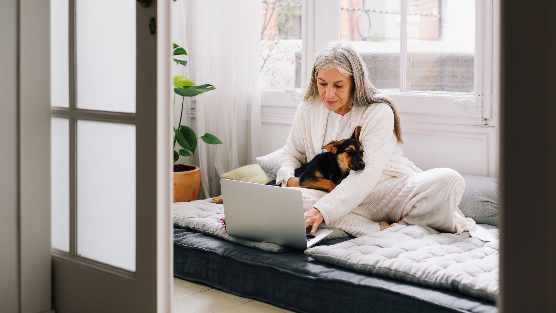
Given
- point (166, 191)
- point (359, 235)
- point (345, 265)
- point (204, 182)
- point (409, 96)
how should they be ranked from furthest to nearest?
1. point (204, 182)
2. point (409, 96)
3. point (359, 235)
4. point (345, 265)
5. point (166, 191)

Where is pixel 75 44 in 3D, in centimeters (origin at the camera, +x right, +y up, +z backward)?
(-64, 36, -152)

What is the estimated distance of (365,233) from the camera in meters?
2.10

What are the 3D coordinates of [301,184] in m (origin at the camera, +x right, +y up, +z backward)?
(0.11, -0.13, -2.29)

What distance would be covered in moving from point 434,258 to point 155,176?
100cm

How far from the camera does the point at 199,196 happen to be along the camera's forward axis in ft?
11.2

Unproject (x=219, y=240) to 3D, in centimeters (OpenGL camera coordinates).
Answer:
(-25, -37, -209)

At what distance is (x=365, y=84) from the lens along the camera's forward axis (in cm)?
233

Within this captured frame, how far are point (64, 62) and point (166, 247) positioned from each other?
71 cm

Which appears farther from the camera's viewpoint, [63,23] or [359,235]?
[359,235]

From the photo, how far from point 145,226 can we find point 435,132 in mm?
1900

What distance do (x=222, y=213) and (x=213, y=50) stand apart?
1.36 metres

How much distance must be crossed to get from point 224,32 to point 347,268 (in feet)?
6.80

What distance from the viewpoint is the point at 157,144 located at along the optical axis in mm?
1309

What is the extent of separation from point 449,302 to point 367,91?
46.1 inches

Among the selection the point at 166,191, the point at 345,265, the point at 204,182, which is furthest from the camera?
the point at 204,182

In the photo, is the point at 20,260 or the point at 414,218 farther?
the point at 414,218

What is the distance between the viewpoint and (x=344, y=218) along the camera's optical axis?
2.14 m

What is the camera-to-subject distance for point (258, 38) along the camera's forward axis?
3271 mm

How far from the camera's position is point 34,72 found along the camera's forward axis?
5.11ft

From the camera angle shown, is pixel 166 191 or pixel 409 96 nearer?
pixel 166 191

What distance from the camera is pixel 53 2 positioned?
1.56 m

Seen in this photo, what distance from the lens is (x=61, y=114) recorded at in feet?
5.14
